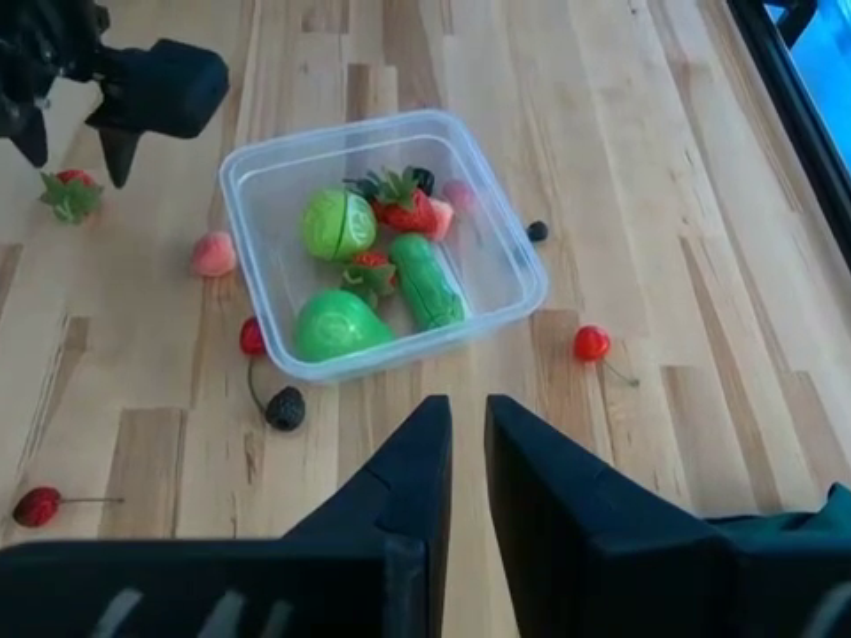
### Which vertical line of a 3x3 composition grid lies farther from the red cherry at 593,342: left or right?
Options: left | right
left

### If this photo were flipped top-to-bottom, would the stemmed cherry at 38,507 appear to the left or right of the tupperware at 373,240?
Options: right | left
left

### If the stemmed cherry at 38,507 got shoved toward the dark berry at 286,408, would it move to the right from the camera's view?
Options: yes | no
yes

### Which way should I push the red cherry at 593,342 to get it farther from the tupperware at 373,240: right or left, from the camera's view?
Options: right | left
right

